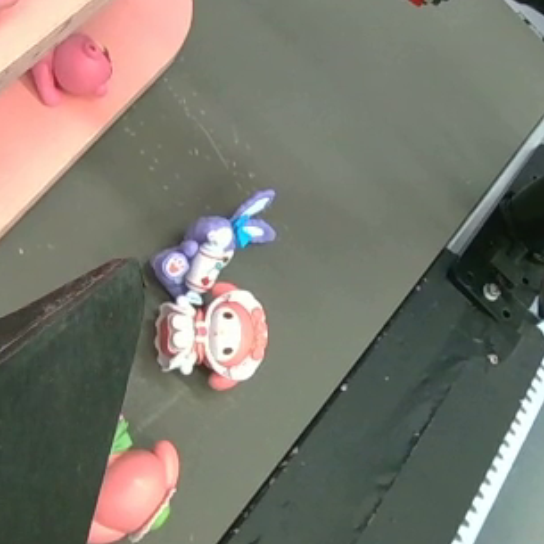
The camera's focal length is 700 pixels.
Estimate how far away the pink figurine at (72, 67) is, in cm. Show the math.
Real size ≈ 4.5 cm
Endpoints: (33, 76), (110, 60)
Size in the image = √((110 − 33)² + (76 − 60)²) = 79 px
Distance = focal length × real size / size in the image = 700 × 4.5 / 79 = 39.9 cm
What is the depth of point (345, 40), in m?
0.601
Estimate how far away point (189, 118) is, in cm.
48.8
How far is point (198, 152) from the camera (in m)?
0.479
